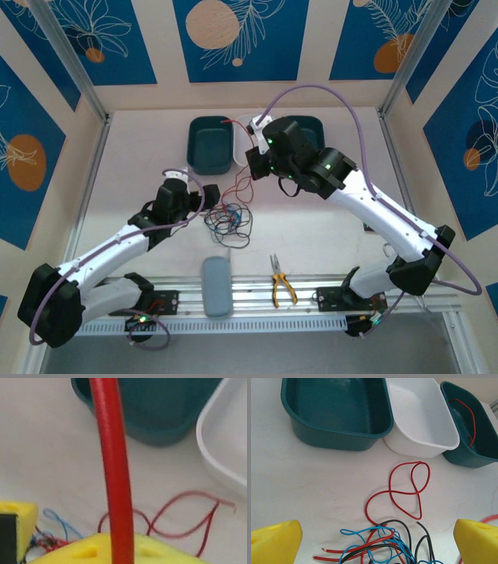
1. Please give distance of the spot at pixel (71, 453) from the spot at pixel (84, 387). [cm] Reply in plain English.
Just about 8.5 cm.
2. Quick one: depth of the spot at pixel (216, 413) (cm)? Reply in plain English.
I'd estimate 44.5 cm.
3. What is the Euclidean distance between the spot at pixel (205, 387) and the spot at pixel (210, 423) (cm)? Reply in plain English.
I'd say 7.6 cm.
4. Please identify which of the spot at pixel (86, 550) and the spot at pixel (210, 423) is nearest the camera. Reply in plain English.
The spot at pixel (86, 550).
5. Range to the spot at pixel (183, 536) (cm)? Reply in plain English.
About 42.8 cm.
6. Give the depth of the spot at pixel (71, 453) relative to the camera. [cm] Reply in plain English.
47.7 cm.
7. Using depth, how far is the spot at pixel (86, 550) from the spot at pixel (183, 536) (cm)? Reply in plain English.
About 35.5 cm.
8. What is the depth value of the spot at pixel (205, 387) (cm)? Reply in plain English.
Estimated at 48.8 cm.
